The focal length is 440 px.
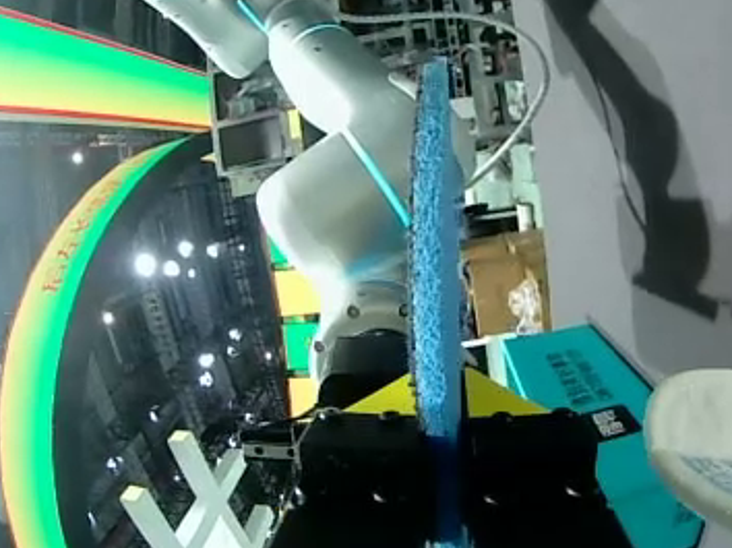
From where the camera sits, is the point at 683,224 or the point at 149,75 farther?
the point at 149,75

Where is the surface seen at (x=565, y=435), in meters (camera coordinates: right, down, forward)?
(0.034, 0.031, 0.070)

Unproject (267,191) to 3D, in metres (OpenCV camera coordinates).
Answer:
(-0.076, -0.060, 0.325)

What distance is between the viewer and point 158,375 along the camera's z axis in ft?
18.460

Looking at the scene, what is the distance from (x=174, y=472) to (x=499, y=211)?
576.8cm

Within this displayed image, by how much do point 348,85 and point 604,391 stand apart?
414 mm

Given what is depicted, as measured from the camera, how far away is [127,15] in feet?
15.361

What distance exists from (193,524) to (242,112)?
17.766 feet

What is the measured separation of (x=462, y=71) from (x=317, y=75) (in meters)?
1.926

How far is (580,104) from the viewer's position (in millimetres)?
486

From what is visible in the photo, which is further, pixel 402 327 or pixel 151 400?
pixel 151 400

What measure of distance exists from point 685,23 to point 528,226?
12.841 ft

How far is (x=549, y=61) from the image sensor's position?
0.572 m

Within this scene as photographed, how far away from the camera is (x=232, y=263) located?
730.9 cm

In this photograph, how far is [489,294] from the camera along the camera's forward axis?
9.929ft

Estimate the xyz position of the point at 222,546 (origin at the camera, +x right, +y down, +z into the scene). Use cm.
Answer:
(-242.5, 418.2, 552.3)

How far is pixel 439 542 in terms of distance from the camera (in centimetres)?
8.0

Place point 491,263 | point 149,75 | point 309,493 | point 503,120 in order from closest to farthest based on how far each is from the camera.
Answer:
point 309,493 < point 503,120 < point 491,263 < point 149,75

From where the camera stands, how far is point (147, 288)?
18.073ft

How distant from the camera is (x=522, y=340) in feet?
1.989

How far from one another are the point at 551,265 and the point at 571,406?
1.476 ft

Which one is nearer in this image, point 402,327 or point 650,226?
point 402,327

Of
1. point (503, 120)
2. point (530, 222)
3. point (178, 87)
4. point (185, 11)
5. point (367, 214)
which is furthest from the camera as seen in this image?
point (178, 87)
